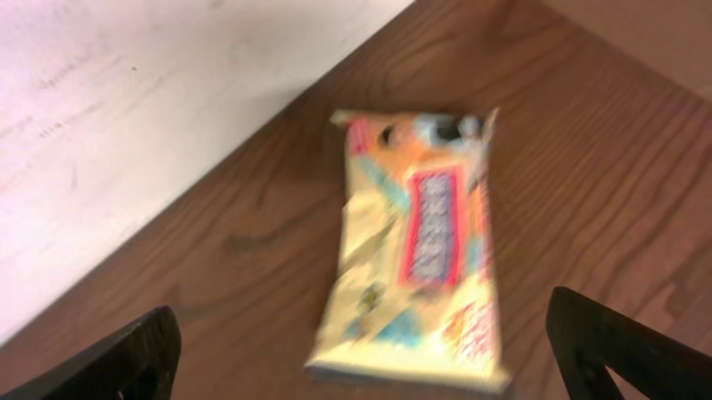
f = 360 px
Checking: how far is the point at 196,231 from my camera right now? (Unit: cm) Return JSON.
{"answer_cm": 32.7}
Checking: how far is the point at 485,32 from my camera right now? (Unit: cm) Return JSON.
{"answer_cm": 37.1}
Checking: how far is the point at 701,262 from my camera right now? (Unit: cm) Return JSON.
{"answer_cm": 27.5}
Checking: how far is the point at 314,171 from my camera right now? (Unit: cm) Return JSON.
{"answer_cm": 33.8}
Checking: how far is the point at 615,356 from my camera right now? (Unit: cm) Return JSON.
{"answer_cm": 6.7}
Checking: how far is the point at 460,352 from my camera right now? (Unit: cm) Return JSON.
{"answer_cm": 25.8}
